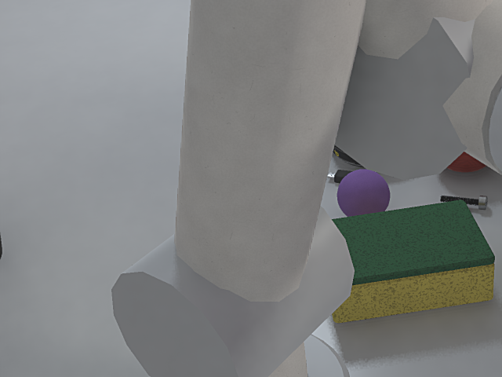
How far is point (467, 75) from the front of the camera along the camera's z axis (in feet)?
1.13

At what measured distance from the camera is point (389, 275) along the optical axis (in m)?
0.58

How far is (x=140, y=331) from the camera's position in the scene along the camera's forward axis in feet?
1.50

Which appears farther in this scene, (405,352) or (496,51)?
(405,352)

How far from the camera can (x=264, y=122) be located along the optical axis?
345 mm

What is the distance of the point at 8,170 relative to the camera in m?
0.84

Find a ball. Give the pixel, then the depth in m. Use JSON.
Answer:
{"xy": [363, 193], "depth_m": 0.672}

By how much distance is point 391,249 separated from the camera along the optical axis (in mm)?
601

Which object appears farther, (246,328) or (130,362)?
(130,362)

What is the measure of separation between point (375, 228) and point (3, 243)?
32.4 centimetres

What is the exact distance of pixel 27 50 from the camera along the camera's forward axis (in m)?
1.10

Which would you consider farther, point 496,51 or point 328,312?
point 328,312

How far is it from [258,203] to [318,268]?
9.0 cm

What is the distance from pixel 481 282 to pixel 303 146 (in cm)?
28.2

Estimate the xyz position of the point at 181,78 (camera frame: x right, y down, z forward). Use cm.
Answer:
(-7.9, -12.6, 97.4)

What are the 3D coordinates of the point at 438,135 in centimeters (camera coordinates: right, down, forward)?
(8.1, -2.3, 36.8)

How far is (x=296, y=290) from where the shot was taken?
1.447ft

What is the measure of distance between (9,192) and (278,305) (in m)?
0.45
